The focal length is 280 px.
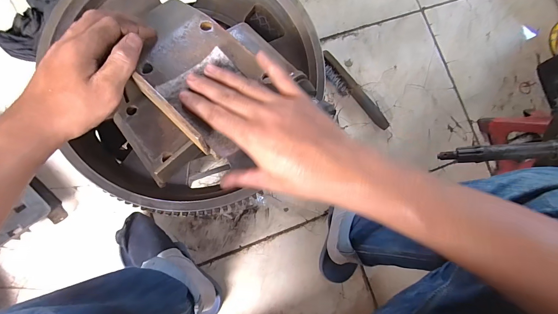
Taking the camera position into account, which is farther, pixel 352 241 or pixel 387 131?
pixel 387 131

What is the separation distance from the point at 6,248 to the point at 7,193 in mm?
548

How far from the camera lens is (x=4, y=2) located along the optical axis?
2.093 feet

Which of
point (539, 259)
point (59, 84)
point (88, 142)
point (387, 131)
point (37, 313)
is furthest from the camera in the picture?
point (387, 131)

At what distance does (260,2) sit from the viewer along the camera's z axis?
1.184 feet

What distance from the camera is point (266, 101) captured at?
0.239 metres

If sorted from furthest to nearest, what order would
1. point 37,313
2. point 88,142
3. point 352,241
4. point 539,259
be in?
point 352,241 → point 88,142 → point 37,313 → point 539,259

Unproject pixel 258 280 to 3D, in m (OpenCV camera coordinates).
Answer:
(-0.044, 0.272, 0.628)

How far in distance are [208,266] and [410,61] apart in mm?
691

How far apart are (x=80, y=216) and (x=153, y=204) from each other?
0.430 m

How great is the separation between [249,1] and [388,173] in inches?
11.20

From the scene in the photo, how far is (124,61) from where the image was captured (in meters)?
0.239

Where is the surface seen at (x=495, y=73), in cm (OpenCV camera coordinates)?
(56.2, -21.7, 73.9)

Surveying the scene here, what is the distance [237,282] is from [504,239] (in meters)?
0.539

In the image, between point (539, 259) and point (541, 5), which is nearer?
point (539, 259)

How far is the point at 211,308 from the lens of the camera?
1.851 feet

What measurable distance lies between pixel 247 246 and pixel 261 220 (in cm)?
6.7

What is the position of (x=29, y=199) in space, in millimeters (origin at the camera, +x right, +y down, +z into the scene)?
(-484, 83, 550)

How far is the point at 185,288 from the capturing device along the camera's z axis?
474 millimetres

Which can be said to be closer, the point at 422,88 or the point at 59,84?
the point at 59,84

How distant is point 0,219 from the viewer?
0.670 feet

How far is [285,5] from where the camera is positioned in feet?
1.136

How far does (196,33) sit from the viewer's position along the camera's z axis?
296 millimetres
